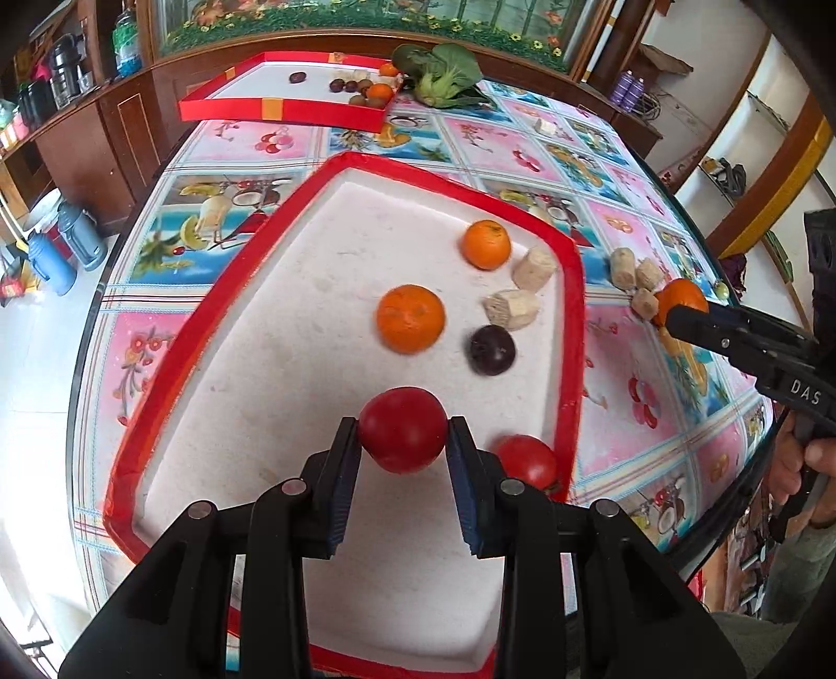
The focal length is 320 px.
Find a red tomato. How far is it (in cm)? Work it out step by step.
Position in the image: (402, 430)
Edges: (373, 458), (435, 397)
Apparent size = sqrt((435 - 373)^2 + (458 - 397)^2) = 87 px
Physical size: about 3.0 cm
Depth = focal length * physical size / apparent size = 320 * 3.0 / 87 = 11.0 cm
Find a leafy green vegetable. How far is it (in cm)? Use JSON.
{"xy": [445, 74], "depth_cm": 31.5}
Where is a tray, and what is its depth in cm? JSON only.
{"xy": [280, 352], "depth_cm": 16.7}
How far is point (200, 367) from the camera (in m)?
0.149
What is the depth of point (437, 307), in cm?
16.4
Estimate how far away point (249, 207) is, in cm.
21.8
